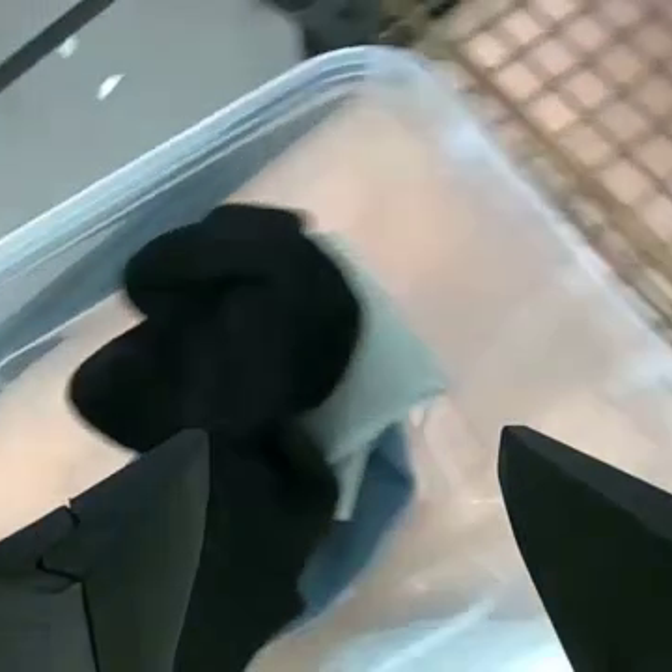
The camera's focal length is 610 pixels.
**Operator check: the black cloth @ (236, 325) left or right of TCP? Tell me briefly.**
Pretty sure it's left.

**What is the forward (approach-axis) distance from the jaw tips to the black cloth @ (236, 325)? Tell me briefly.**
Roughly 89 mm.

